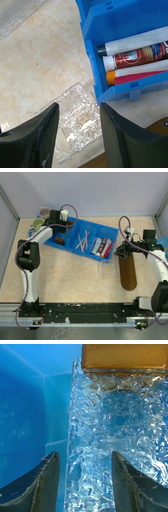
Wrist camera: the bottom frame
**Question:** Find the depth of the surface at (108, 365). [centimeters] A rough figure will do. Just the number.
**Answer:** 14

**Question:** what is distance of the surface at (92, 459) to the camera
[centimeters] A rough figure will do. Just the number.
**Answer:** 15

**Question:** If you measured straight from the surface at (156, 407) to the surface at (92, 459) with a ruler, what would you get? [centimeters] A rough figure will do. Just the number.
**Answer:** 6

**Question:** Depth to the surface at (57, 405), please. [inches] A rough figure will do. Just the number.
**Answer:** 9

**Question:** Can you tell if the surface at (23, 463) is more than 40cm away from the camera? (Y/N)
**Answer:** N

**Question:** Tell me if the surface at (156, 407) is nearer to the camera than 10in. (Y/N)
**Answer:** Y

